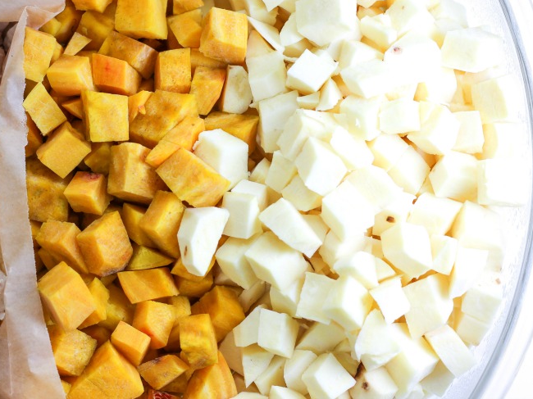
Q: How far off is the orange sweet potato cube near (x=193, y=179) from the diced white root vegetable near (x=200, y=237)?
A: 2.1 cm.
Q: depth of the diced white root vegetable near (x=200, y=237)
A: 29.2 cm.
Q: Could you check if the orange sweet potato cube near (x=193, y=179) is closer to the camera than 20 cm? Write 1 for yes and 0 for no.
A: 0
